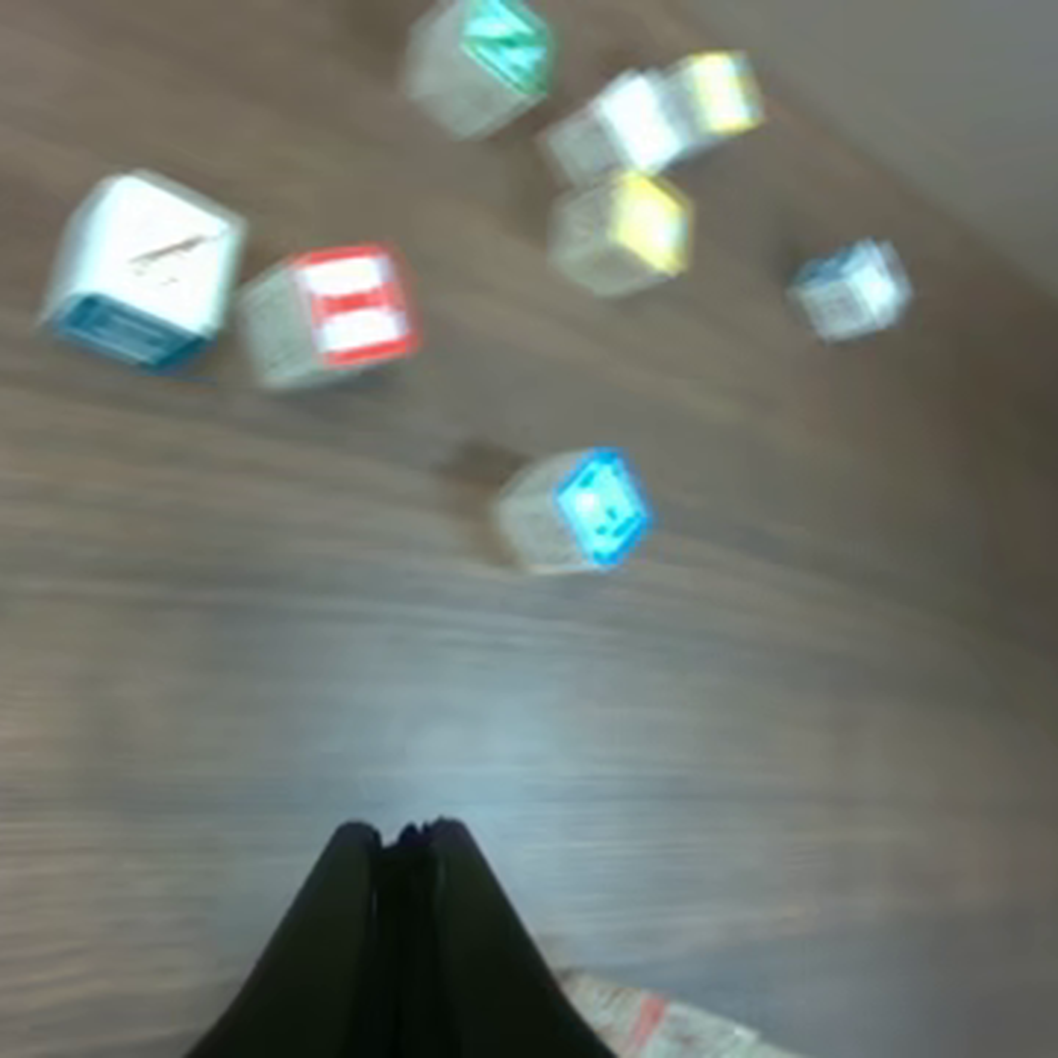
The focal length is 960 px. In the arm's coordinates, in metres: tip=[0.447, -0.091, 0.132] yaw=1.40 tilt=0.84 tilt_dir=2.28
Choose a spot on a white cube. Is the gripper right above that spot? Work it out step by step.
White cube: at (133, 307)
Spot straight below the gripper: (19, 760)
Offset right in the picture ≈ 0.011 m
Offset up in the picture ≈ 0.100 m
Picture right, in the arm's axes = (cos(yaw), sin(yaw)) = (cos(1.40), sin(1.40)) = (0.170, 0.985)
Picture up, in the arm's axes = (-sin(yaw), cos(yaw)) = (-0.985, 0.170)
Move = offset right · picture right + offset up · picture up = 0.011 · (0.170, 0.985) + 0.100 · (-0.985, 0.170) = (-0.097, 0.028) m
Target = tip + move = (0.447, -0.091) + (-0.097, 0.028) = (0.350, -0.063) m
Distance to move = √((-0.097)² + 0.028²) = 0.101 m
Lined up (within 0.02 m)? 0.101 ≥ 0.02, so no
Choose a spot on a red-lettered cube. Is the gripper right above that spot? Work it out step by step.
Red-lettered cube: at (330, 327)
Spot straight below the gripper: (19, 760)
Offset right in the picture ≈ 0.064 m
Offset up in the picture ≈ 0.108 m
Picture right, in the arm's axes = (cos(yaw), sin(yaw)) = (cos(1.40), sin(1.40)) = (0.170, 0.985)
Picture up, in the arm's axes = (-sin(yaw), cos(yaw)) = (-0.985, 0.170)
Move = offset right · picture right + offset up · picture up = 0.064 · (0.170, 0.985) + 0.108 · (-0.985, 0.170) = (-0.096, 0.081) m
Target = tip + move = (0.447, -0.091) + (-0.096, 0.081) = (0.351, -0.010) m
Distance to move = √((-0.096)² + 0.081²) = 0.126 m
Lined up (within 0.02 m)? 0.126 ≥ 0.02, so no
